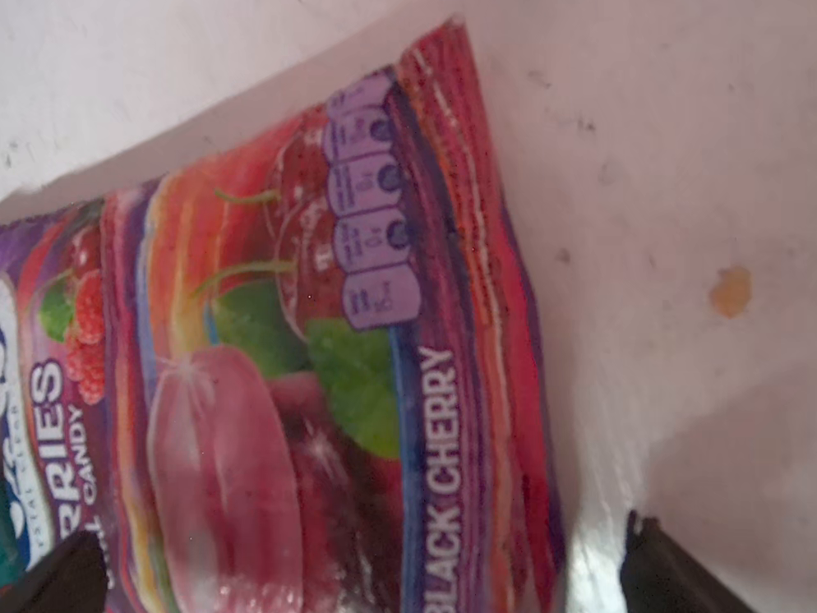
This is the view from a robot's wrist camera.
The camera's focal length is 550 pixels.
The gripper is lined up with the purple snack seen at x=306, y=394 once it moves 1 cm to the left and 3 cm up.
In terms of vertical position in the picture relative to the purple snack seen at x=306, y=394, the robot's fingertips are further down.
